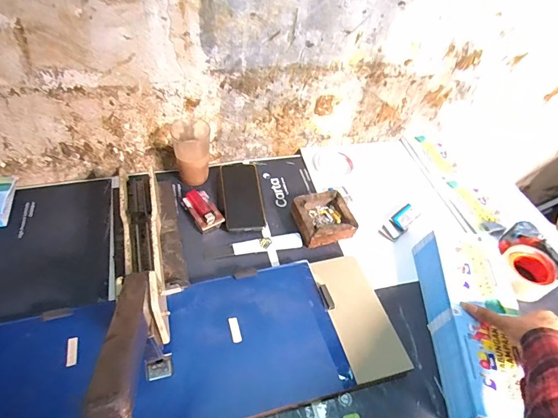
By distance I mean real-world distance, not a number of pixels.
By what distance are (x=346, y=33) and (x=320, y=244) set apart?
0.39 m

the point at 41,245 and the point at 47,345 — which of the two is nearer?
the point at 47,345

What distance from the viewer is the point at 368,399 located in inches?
20.05

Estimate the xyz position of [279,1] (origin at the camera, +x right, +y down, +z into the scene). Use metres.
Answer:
(-0.001, -0.341, 0.588)

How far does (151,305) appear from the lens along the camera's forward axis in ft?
1.31

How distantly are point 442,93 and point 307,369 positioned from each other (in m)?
0.69

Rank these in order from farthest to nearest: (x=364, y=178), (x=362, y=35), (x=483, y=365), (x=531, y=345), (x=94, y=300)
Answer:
(x=364, y=178) > (x=362, y=35) > (x=94, y=300) > (x=483, y=365) > (x=531, y=345)

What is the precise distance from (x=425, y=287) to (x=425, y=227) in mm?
138

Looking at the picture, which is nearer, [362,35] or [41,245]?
[41,245]

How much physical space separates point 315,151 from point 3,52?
61.8cm

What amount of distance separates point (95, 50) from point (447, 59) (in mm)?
688

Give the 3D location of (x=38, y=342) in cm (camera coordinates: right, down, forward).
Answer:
(-35.0, 19.4, 48.1)

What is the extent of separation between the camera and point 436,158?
871 mm

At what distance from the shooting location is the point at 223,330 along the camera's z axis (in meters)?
0.52

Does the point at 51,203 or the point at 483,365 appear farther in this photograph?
the point at 51,203

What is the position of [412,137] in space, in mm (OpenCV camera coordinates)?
(335, -179, 912)

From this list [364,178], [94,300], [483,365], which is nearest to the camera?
[483,365]

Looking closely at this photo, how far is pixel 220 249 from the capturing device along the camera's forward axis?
0.64 meters

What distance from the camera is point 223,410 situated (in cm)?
46.1

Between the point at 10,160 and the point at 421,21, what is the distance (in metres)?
0.85

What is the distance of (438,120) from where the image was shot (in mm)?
908

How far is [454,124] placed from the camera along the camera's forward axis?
3.065ft

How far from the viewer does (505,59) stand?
31.90 inches
